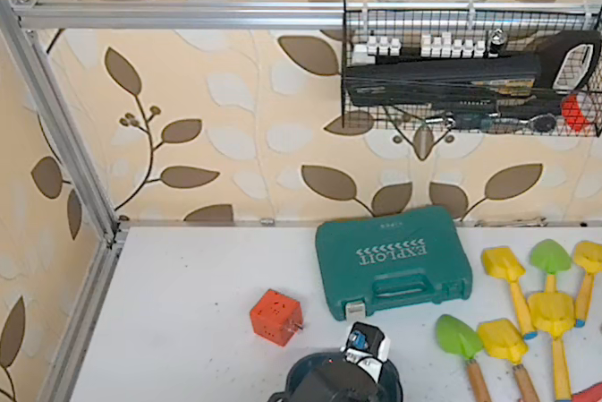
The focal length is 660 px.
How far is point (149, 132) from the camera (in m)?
1.114
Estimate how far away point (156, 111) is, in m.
1.080
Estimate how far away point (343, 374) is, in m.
0.590
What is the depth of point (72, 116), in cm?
109.2
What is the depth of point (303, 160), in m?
1.151
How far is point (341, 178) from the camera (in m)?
1.185
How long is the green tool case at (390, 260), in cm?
25.0
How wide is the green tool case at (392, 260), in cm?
16.8
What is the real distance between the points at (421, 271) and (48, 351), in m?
0.632
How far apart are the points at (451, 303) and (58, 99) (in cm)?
71.2
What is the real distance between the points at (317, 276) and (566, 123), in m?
0.473
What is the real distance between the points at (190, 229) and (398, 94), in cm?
57.0
